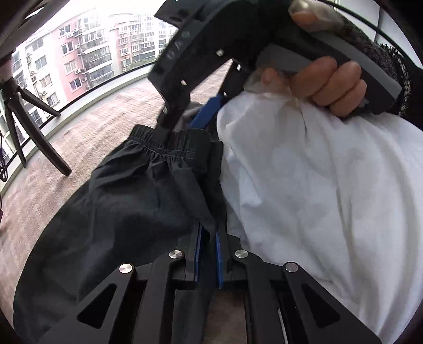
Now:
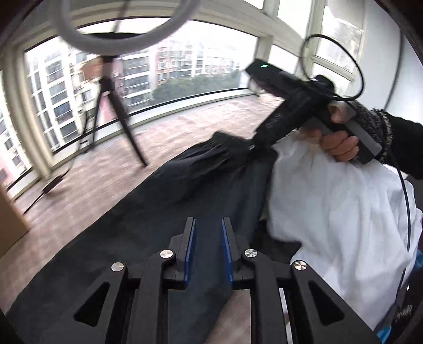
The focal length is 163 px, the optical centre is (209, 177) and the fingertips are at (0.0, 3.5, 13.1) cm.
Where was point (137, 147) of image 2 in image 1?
[56, 155]
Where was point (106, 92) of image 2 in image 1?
[9, 99]
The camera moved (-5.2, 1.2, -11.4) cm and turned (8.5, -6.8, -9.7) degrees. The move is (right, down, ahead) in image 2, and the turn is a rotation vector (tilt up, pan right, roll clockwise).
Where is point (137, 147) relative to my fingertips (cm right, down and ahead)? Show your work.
In image 1: (56, 155)
Lens distortion: too large to triangulate
Depth ≈ 28.3 cm
Right of the camera ≈ -13.8 cm
Down from the camera ≈ -5.6 cm
Offset = (right, down, depth) - fingertips = (-13.8, -5.6, 28.3) - (0.0, 3.5, 13.1) = (-13.8, -9.1, 15.2) cm
If I closed now, would that point be between the fingertips? no
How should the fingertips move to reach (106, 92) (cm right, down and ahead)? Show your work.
In image 1: (9, 99)
Lens distortion: too large to triangulate
Depth ≈ 20.6 cm
Right of the camera ≈ -17.4 cm
Down from the camera ≈ -14.3 cm
Offset = (right, down, depth) - fingertips = (-17.4, -14.3, 20.6) - (0.0, 3.5, 13.1) = (-17.4, -17.8, 7.5) cm
If I closed now, would that point be between the fingertips? no
